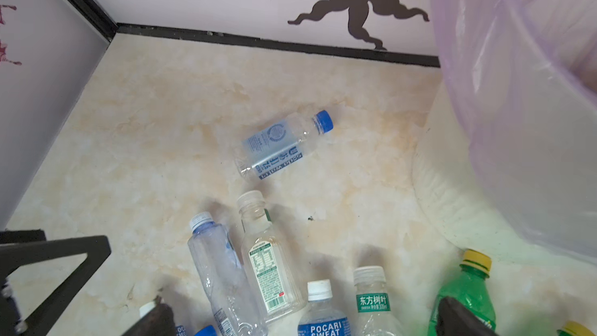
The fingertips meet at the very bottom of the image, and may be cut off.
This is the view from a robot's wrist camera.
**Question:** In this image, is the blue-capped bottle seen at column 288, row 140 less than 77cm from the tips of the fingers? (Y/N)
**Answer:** Y

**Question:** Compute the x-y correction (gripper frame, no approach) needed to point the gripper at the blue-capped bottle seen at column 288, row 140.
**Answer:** left by 2.1cm, down by 6.9cm

